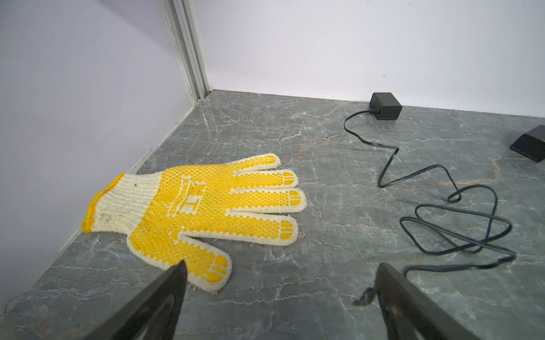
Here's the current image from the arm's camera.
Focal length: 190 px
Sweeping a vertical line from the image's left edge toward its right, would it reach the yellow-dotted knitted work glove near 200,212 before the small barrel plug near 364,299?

yes

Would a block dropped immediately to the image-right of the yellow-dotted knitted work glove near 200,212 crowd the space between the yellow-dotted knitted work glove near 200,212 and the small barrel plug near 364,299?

yes

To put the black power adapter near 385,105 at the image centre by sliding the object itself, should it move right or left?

left

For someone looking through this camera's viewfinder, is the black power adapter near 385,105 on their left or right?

right

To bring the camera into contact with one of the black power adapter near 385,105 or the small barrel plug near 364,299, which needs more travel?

the black power adapter

